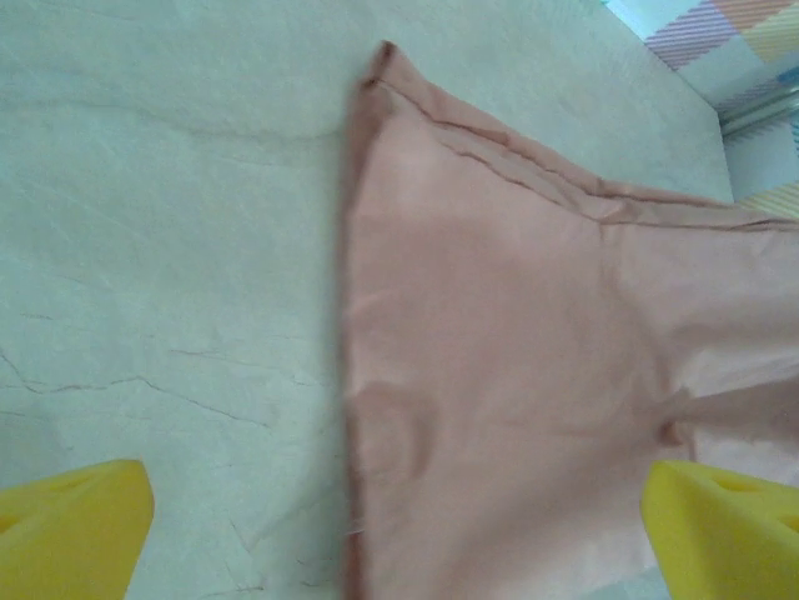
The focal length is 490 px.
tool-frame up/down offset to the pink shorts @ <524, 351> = Down 4.2 inches.
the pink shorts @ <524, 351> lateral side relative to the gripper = Right.
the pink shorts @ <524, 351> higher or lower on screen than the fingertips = Higher.
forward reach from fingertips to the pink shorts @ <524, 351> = 8.6 inches.
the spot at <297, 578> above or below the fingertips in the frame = Below.
